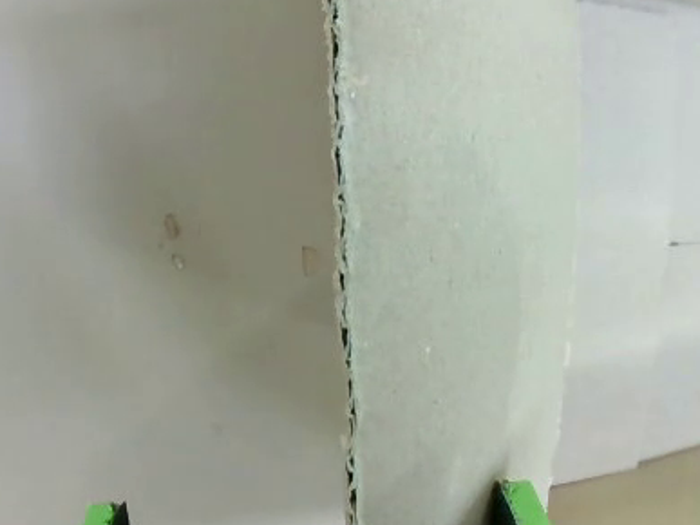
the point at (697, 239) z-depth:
31.3 centimeters
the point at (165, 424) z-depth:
27.1 centimeters
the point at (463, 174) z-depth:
11.5 centimeters
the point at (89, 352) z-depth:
25.6 centimeters
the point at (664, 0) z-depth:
27.5 centimeters
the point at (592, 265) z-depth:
29.8 centimeters
